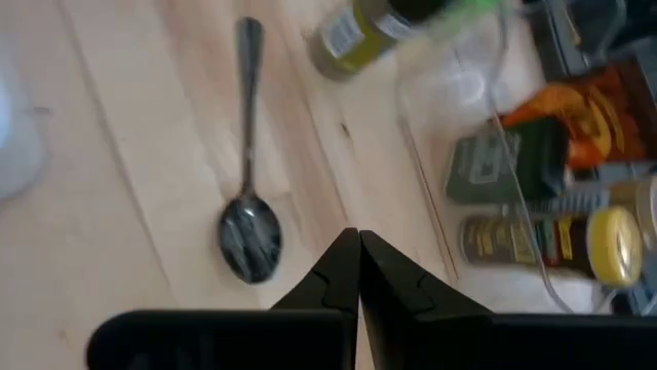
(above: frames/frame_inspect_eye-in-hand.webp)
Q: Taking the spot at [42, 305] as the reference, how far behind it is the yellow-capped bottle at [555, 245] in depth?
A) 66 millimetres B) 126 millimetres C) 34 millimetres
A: A)
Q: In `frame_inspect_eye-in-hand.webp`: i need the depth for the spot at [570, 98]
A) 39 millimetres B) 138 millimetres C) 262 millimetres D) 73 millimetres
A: C)
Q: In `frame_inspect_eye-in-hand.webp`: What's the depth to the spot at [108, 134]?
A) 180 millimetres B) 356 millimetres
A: A)
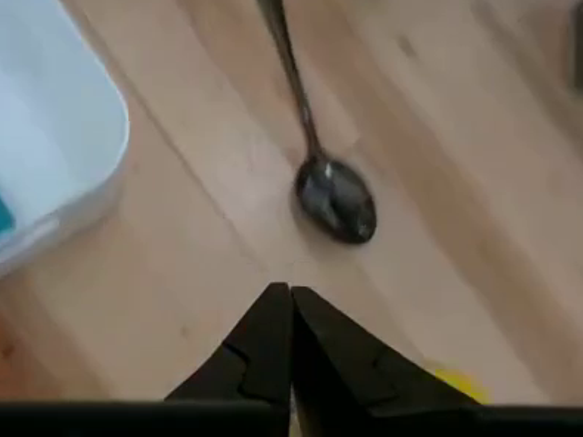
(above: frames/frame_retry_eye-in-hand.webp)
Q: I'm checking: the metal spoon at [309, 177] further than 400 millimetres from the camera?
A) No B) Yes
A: A)
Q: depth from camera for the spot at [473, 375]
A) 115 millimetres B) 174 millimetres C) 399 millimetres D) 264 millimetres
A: D)
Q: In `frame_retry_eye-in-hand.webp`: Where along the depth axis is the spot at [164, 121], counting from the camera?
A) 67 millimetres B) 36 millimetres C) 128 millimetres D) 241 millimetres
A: D)
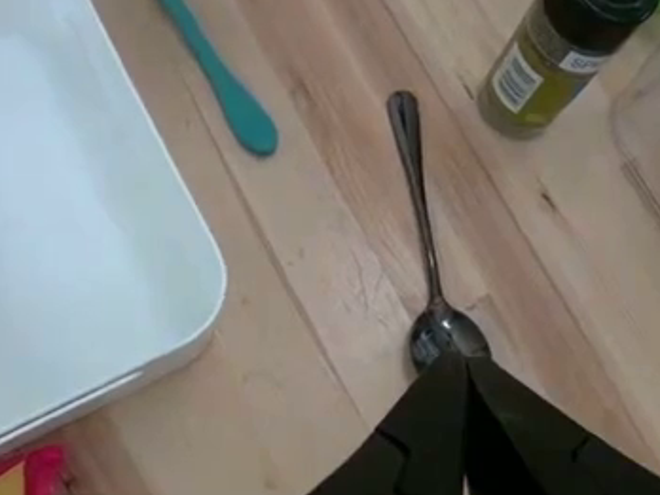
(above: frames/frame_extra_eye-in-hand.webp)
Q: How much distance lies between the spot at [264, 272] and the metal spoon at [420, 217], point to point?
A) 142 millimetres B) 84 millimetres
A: B)
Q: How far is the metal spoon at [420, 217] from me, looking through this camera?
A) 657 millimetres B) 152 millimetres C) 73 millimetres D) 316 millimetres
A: D)
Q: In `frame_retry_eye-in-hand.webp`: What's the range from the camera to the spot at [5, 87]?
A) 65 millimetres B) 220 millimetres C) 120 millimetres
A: B)
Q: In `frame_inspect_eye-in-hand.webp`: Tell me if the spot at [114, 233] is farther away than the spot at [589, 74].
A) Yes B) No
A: B)
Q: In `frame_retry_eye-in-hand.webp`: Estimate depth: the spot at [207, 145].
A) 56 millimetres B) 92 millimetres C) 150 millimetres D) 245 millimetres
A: D)
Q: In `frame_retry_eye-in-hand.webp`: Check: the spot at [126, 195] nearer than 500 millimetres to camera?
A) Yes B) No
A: A)
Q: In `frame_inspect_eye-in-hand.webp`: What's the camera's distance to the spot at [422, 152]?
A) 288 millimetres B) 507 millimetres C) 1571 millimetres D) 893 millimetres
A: A)
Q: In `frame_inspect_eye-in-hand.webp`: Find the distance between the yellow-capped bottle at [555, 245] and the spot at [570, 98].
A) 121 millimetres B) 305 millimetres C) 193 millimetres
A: A)
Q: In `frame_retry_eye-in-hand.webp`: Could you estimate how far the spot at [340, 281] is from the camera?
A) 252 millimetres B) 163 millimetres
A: A)
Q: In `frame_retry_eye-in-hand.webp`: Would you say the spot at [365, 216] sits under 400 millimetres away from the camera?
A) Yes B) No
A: A)
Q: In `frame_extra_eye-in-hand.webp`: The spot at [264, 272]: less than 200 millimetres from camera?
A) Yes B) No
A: B)
